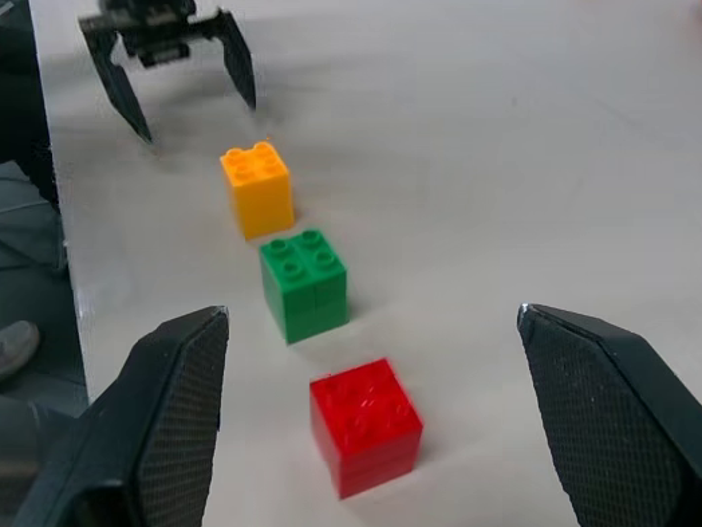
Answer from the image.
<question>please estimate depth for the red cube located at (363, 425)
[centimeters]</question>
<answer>17.4 centimeters</answer>
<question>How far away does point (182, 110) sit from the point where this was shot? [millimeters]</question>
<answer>389 millimeters</answer>
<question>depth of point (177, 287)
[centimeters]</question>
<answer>26.5 centimeters</answer>
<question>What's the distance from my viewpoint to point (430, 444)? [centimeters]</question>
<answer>20.6 centimeters</answer>
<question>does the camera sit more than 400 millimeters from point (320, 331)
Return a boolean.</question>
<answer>False</answer>
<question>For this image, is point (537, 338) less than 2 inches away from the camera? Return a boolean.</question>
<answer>False</answer>
